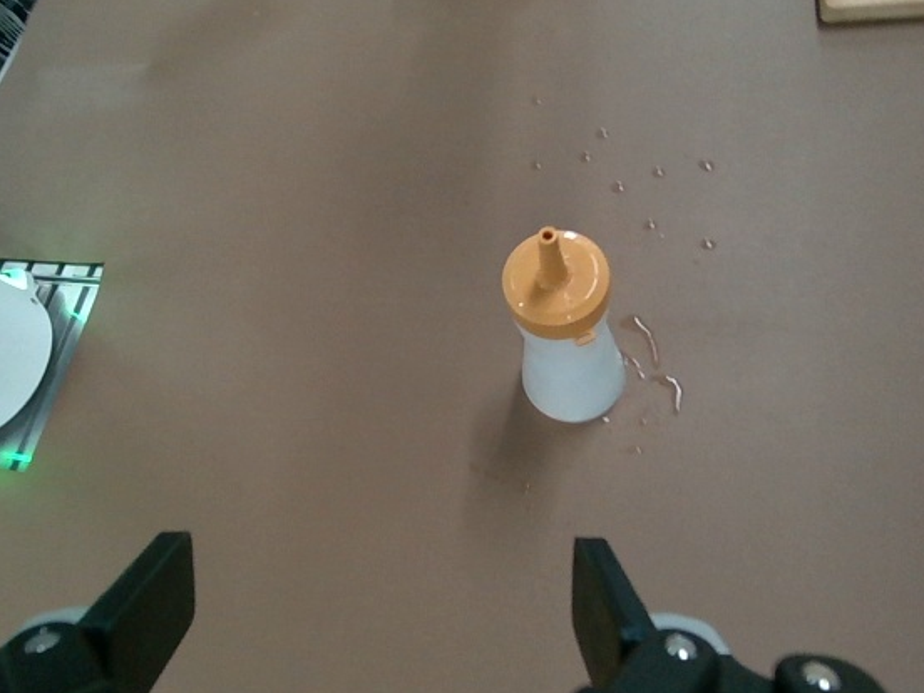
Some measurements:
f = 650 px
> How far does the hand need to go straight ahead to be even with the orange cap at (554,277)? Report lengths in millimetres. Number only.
155
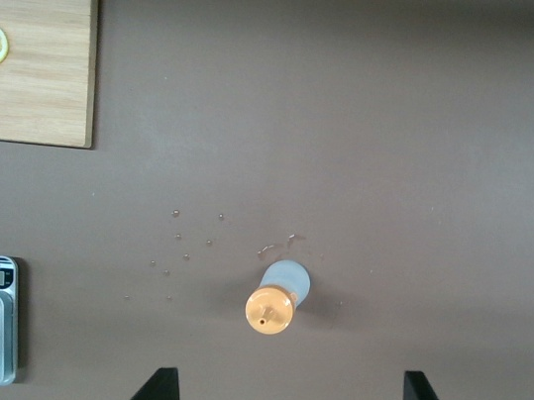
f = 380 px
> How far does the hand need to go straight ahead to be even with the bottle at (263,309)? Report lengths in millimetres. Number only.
255
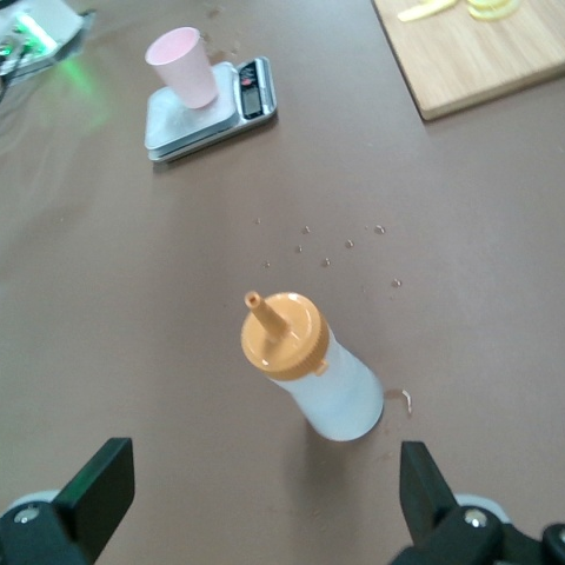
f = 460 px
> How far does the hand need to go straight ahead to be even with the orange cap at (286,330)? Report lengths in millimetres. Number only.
115
